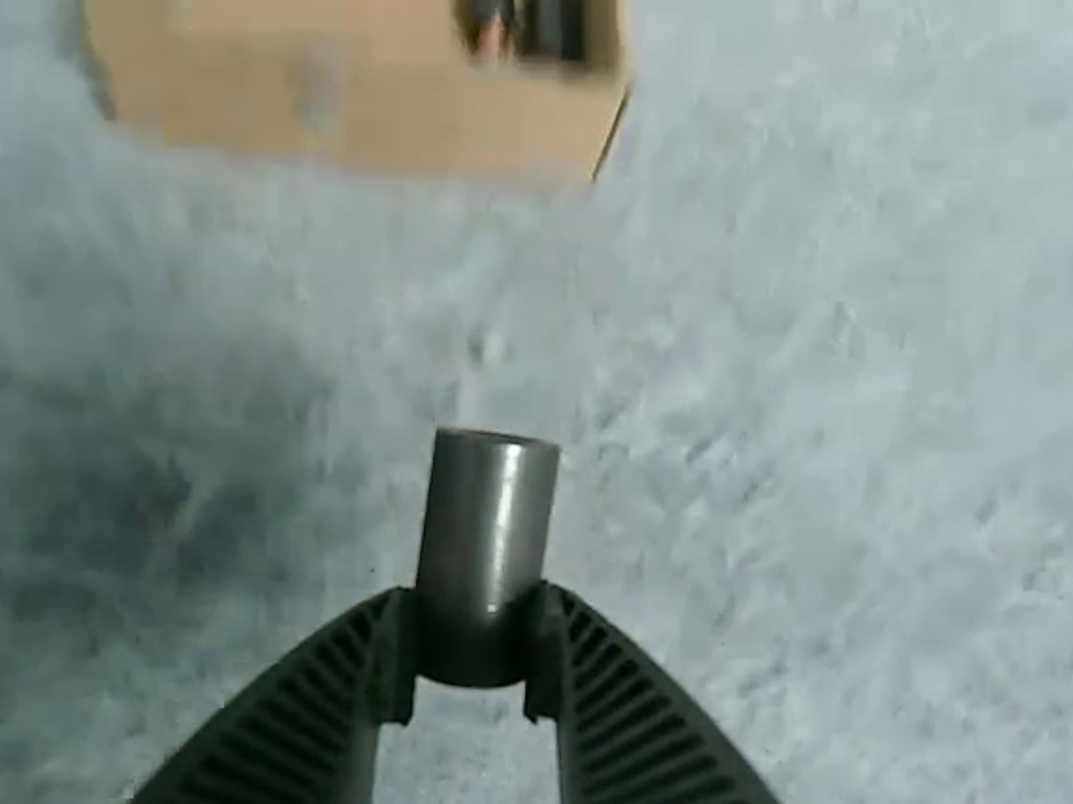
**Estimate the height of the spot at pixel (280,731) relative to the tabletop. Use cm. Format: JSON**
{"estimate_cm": 12.2}

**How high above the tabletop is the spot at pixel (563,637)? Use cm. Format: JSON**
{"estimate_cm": 11.1}

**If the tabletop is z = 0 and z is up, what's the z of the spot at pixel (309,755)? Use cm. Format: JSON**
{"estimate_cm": 12.4}

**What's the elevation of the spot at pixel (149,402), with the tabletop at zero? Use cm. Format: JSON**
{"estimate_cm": 0.0}

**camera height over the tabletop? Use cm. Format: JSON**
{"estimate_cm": 22.1}

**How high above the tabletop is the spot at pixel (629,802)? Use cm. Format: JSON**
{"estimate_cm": 13.2}

